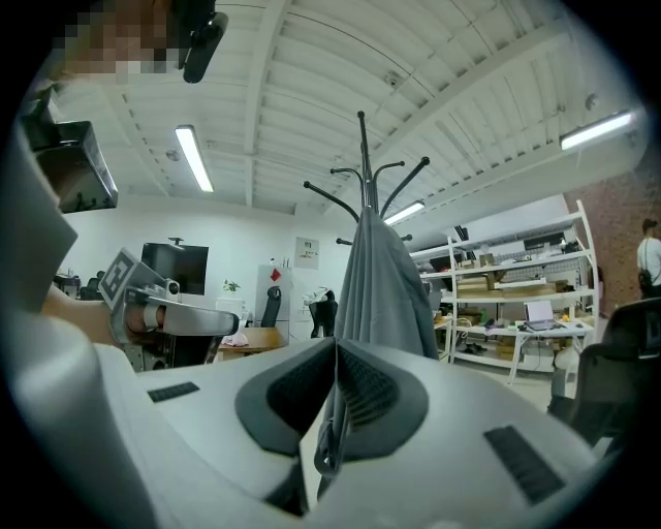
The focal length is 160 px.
Prompt: Okay, how far behind the garment at (384, 289) does the point at (464, 254) sit? Use metres. Reply in plain English.
Response: 2.01 m farther.

Prompt: Now determine: the point at (430, 212) or the point at (227, 166), which is farther from the camera? Reply in plain English.
Response: I think the point at (430, 212).

Prompt: Tell me the distance between the camera and the point at (334, 236). Use metres. Reply in plain English.
Response: Around 3.34 m.

Prompt: Between the point at (417, 131) and the garment at (384, 289), how far is it? Use metres. Reply in plain English.
Response: I'd say 1.81 m.

Prompt: I'm trying to tell which is farther from the camera, the point at (432, 231) or the point at (417, 131). Reply in plain English.
Response: The point at (432, 231) is deeper.

Prompt: distance camera the point at (451, 193)
Use metres. Reply in plain English.
Response: That's 2.13 m.

